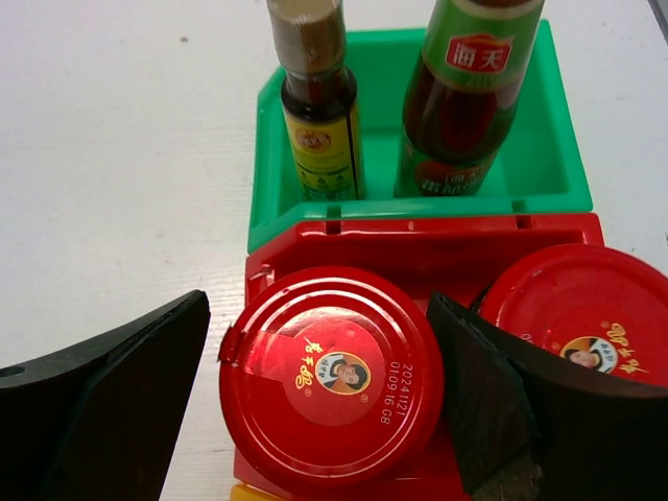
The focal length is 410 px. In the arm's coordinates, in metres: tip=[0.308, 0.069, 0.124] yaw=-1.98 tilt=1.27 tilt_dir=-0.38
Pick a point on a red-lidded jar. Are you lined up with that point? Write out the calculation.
Red-lidded jar: at (332, 365)
Where the gripper would land, going straight down: (317, 302)
Error right in the image ≈ 0.008 m
Error up in the image ≈ -0.026 m
Image right, in the arm's axes = (cos(yaw), sin(yaw)) = (cos(-1.98), sin(-1.98)) = (-0.398, -0.917)
Image up, in the arm's axes = (-sin(yaw), cos(yaw)) = (0.917, -0.398)
Move = error right * image right + error up * image up = 0.008 * (-0.398, -0.917) + (-0.026) * (0.917, -0.398) = (-0.027, 0.003) m
New position = tip + move = (0.308, 0.069) + (-0.027, 0.003) = (0.281, 0.072) m
Distance to move = sqrt((-0.027)^2 + 0.003^2) = 0.027 m
Lined up (within 0.02 m)? 0.027 >= 0.02, so no
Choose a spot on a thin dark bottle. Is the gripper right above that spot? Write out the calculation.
Thin dark bottle: at (318, 91)
Where the gripper would land, going straight down: (317, 302)
Error right in the image ≈ -0.001 m
Error up in the image ≈ 0.092 m
Image right, in the arm's axes = (cos(yaw), sin(yaw)) = (cos(-1.98), sin(-1.98)) = (-0.398, -0.917)
Image up, in the arm's axes = (-sin(yaw), cos(yaw)) = (0.917, -0.398)
Move = error right * image right + error up * image up = -0.001 * (-0.398, -0.917) + 0.092 * (0.917, -0.398) = (0.085, -0.036) m
New position = tip + move = (0.308, 0.069) + (0.085, -0.036) = (0.393, 0.033) m
Distance to move = sqrt(0.085^2 + (-0.036)^2) = 0.092 m
Lined up (within 0.02 m)? 0.092 >= 0.02, so no
